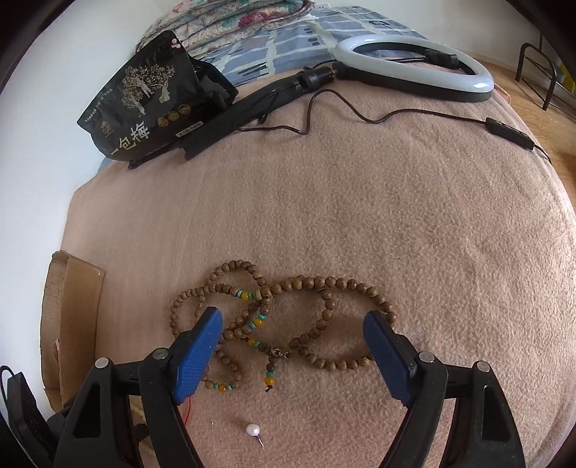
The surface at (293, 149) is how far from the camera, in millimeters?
189 mm

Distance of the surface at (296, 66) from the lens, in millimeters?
287 mm

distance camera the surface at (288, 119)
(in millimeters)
208 mm

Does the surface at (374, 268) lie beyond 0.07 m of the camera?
Yes

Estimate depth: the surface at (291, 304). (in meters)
0.138 m

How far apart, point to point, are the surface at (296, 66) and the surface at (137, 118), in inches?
10.7 in

